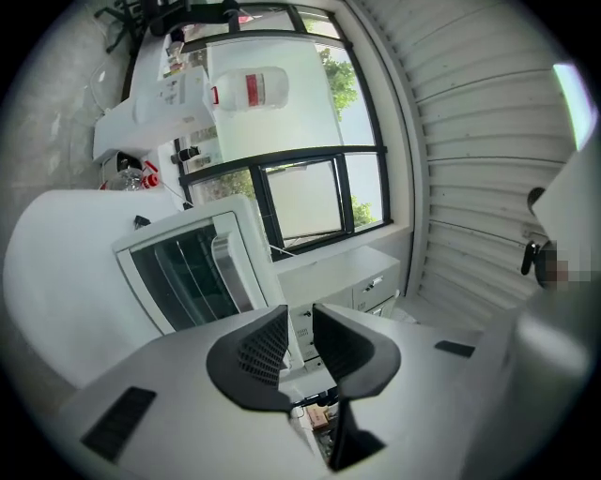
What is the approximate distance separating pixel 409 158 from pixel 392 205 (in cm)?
62.6

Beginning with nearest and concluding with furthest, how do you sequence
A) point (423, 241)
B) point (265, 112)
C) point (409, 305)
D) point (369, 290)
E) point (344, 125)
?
point (369, 290), point (265, 112), point (344, 125), point (423, 241), point (409, 305)

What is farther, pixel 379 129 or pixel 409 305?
pixel 409 305

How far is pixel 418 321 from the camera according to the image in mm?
1552

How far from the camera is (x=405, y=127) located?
3.813ft

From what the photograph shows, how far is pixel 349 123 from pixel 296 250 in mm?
1602

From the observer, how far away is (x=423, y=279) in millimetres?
1709

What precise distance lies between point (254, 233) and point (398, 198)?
1942mm

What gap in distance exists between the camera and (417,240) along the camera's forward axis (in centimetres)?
152.0

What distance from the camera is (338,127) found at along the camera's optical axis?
133.0 centimetres

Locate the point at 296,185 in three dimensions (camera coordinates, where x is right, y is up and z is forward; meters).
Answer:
(-0.034, 0.547, 1.452)

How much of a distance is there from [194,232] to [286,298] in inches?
30.14

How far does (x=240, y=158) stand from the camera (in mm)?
1065

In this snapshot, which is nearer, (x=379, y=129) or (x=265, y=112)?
(x=265, y=112)

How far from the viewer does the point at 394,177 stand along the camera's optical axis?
1.50 meters

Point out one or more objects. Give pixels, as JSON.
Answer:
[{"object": "oven", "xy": [189, 277]}]

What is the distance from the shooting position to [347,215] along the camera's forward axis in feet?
5.01

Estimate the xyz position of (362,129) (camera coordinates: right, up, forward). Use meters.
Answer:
(0.775, 1.309, 1.407)
